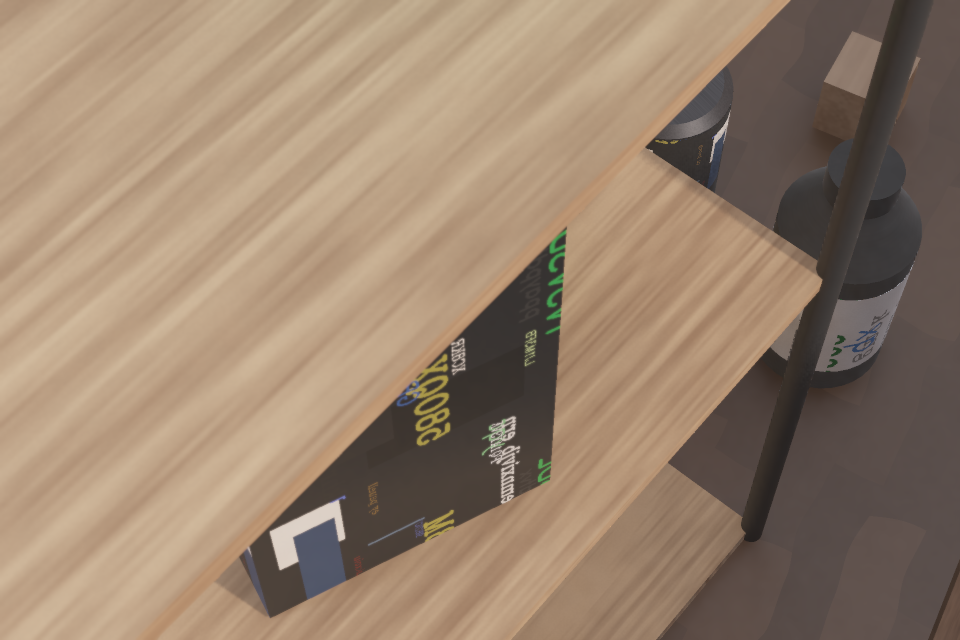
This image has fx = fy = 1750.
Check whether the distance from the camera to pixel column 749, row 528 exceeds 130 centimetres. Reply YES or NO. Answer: NO
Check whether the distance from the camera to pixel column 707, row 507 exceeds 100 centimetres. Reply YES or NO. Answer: NO
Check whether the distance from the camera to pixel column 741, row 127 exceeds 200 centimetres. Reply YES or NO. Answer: NO
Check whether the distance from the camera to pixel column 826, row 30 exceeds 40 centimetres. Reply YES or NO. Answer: YES
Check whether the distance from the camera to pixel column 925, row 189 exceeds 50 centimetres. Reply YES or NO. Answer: YES
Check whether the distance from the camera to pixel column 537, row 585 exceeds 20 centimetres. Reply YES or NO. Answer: YES
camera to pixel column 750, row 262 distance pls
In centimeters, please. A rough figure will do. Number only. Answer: 56
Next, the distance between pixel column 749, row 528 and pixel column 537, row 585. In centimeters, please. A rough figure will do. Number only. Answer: 24
